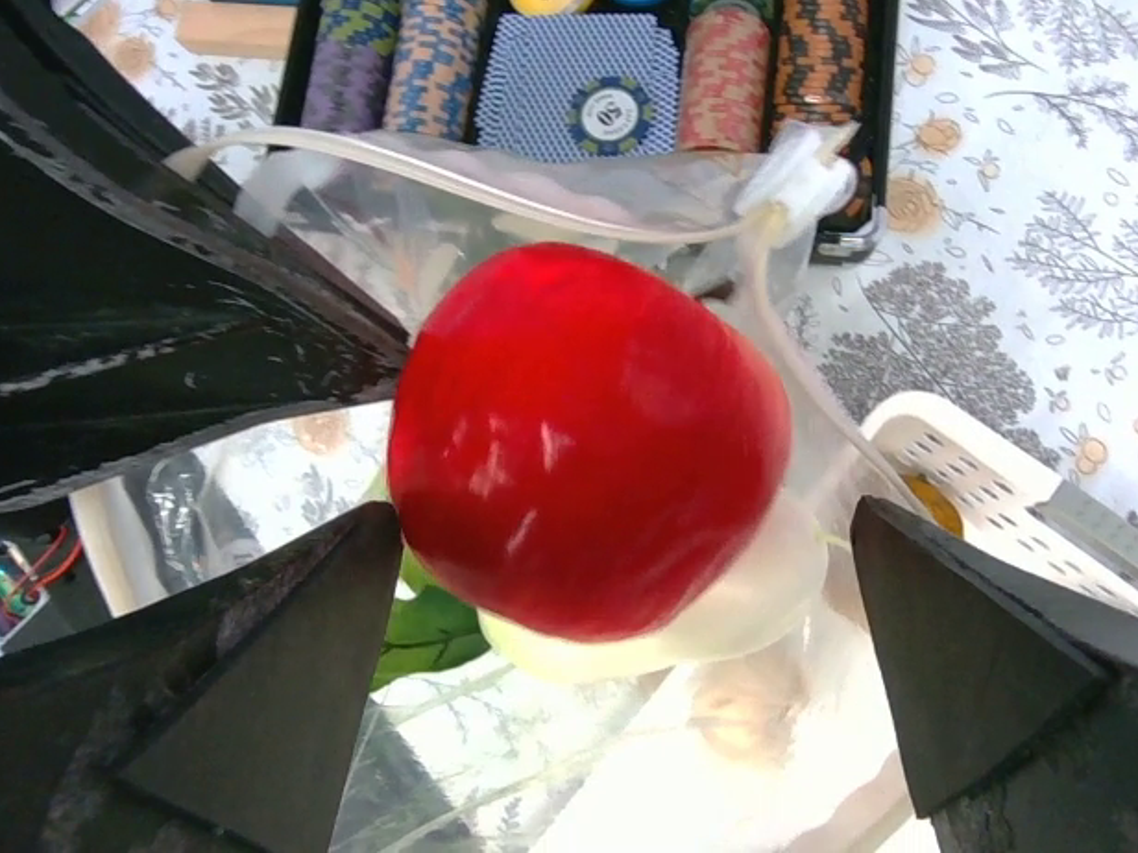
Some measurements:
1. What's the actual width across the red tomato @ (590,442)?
About 6.9cm across.
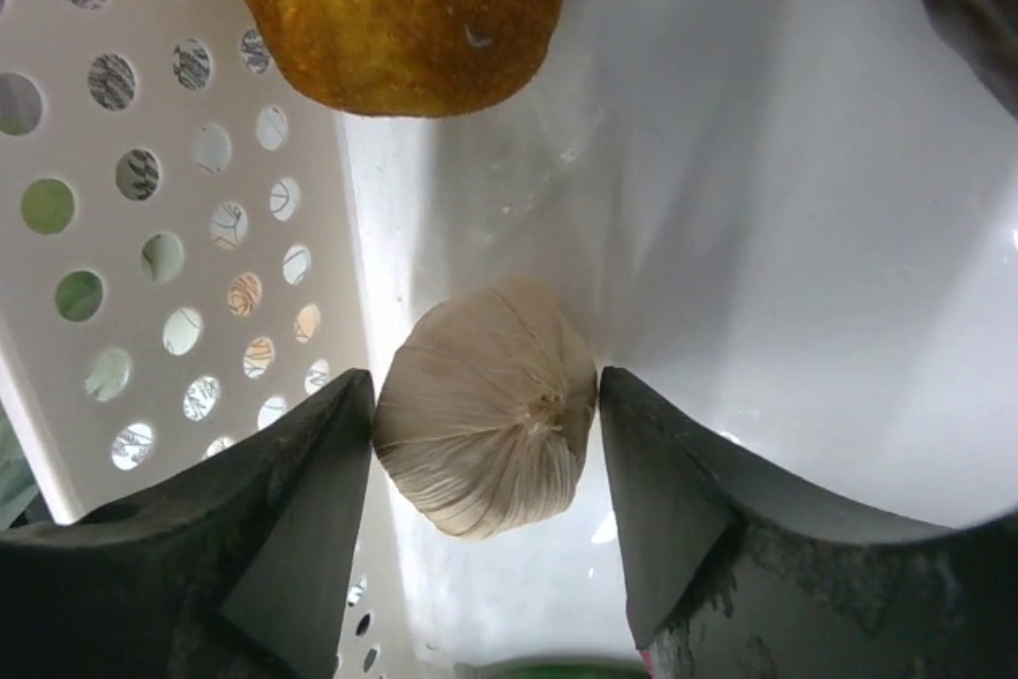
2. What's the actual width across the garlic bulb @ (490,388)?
About 4.6cm across.
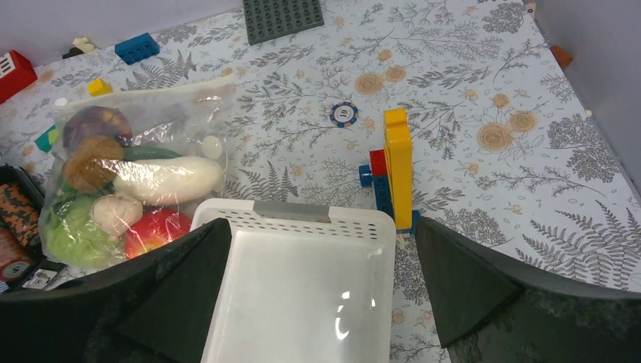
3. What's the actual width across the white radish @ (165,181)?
About 5.3cm across.
